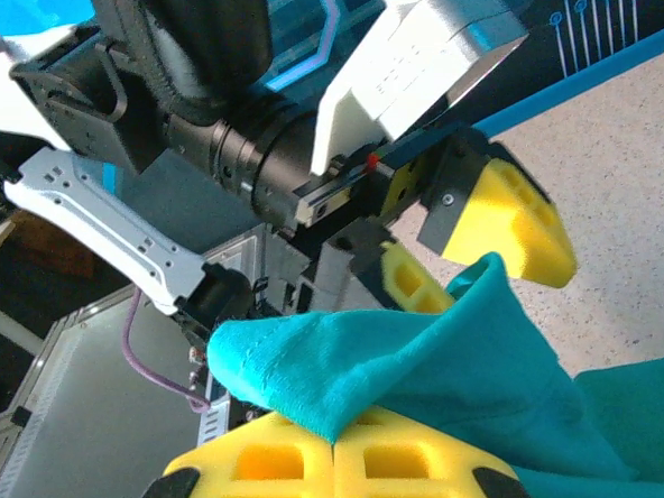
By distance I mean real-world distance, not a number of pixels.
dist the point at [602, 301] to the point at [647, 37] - 52.1 centimetres
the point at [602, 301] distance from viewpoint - 40.6 centimetres
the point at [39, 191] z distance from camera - 40.1 centimetres
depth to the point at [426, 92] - 13.5 centimetres
